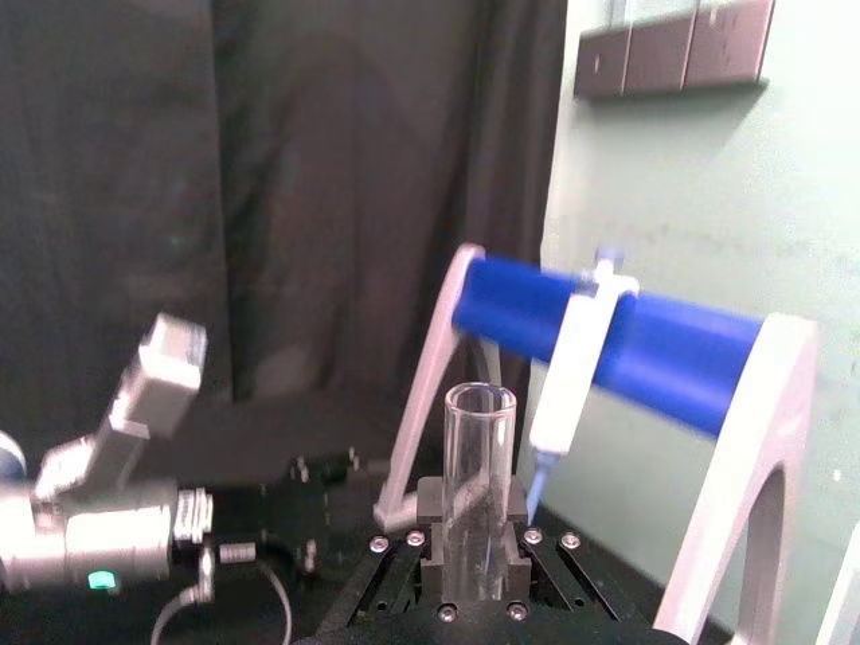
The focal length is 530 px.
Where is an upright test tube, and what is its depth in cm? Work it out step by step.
Location: (473, 491)
Edge pixels: (442, 492), (507, 495)
Span in pixels = √((507 − 442)² + (495 − 492)²) = 65 px
True span ≈ 1.7 cm
Distance from the camera = focal length × true span / span in pixels = 530 × 1.7 / 65 = 13.9 cm
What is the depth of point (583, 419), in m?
0.923
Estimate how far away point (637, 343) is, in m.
0.341
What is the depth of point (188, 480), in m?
0.574
